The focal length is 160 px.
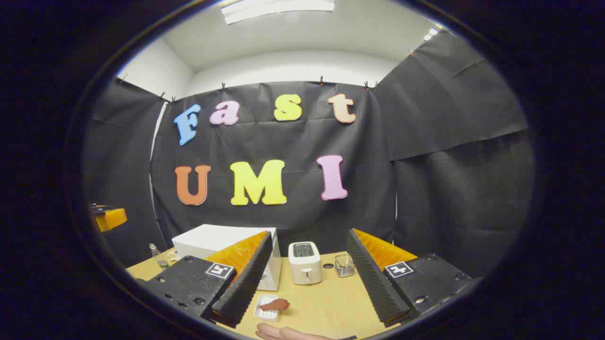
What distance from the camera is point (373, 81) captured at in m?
1.063

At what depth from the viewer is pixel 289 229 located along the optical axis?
878 mm

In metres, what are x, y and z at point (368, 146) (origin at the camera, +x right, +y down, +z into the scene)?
(0.440, -0.212, 0.956)

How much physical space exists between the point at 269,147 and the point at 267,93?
1.680 feet

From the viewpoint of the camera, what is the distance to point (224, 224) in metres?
0.839

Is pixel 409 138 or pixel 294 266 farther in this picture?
pixel 409 138

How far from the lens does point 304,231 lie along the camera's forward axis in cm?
88.2

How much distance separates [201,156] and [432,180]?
1418 mm

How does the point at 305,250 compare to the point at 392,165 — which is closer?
the point at 305,250

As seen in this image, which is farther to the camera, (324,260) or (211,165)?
(211,165)

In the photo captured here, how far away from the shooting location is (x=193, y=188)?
2.724ft

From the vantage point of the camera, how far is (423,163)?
633mm

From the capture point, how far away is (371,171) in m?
0.931

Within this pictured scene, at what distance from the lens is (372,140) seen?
3.130 feet

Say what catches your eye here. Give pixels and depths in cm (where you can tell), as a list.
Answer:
- microwave oven (215, 245): 44.4 cm
- small wire basket (344, 265)
- white toaster (305, 262): 48.9 cm
- small bottle (153, 251)
- small white tray (268, 316)

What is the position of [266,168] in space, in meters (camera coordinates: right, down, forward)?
(-0.239, -0.036, 0.928)

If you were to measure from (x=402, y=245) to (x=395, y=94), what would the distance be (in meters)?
1.155

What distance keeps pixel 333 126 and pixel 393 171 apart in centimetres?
53.2
